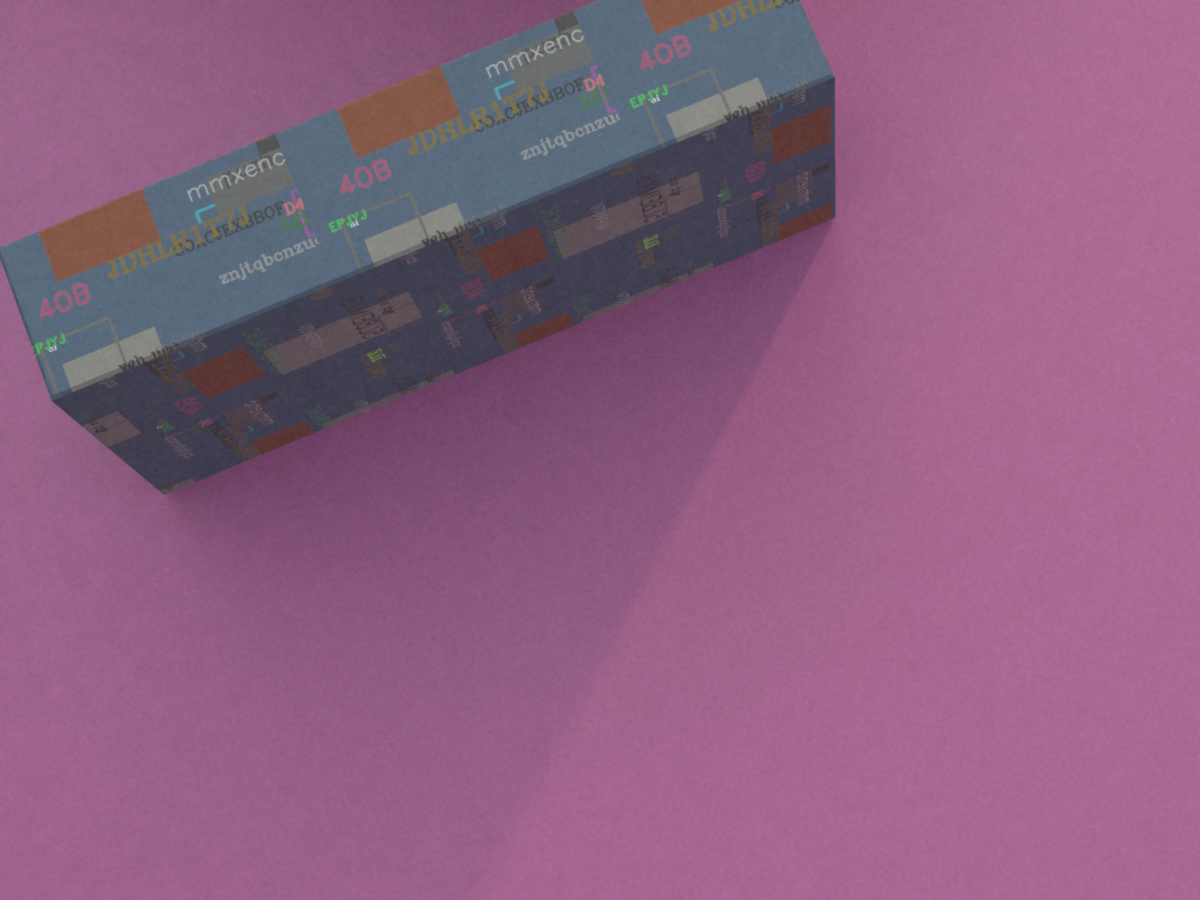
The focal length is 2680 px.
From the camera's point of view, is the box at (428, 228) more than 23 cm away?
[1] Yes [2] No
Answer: 1
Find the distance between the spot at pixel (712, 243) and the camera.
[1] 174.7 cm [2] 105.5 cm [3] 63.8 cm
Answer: 3
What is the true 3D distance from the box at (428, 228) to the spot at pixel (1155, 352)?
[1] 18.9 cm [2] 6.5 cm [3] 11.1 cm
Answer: 1
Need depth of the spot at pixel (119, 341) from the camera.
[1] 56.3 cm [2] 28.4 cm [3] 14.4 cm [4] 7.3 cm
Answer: 1
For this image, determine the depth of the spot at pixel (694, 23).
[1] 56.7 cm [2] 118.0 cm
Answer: 1
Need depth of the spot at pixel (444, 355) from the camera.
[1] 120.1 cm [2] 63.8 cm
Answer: 2
